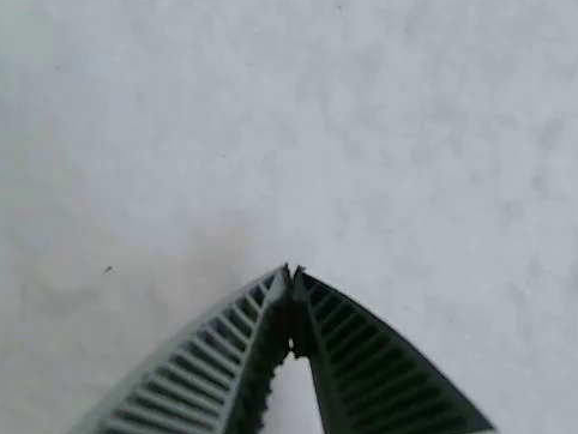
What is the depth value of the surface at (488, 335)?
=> 130 millimeters.
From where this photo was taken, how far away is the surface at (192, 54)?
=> 149 millimeters.
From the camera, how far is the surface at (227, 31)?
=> 148 millimeters.
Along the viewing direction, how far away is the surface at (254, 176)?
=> 143 millimeters.
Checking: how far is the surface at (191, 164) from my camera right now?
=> 146 millimeters.
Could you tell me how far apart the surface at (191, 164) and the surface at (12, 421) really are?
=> 80 millimeters.
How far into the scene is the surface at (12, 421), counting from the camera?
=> 147 millimeters.
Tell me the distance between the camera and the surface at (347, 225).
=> 138 millimeters.
